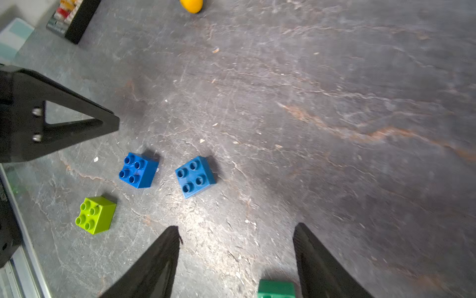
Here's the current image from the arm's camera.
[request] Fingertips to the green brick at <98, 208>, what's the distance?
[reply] 19.8 cm
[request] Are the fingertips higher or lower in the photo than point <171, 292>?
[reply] higher
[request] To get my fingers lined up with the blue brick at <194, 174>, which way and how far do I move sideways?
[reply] left: 4.4 cm
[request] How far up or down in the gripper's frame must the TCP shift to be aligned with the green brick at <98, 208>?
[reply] down: 6.7 cm
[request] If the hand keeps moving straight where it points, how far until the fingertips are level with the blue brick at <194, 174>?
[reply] 8.3 cm
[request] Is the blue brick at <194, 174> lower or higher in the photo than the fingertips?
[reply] higher
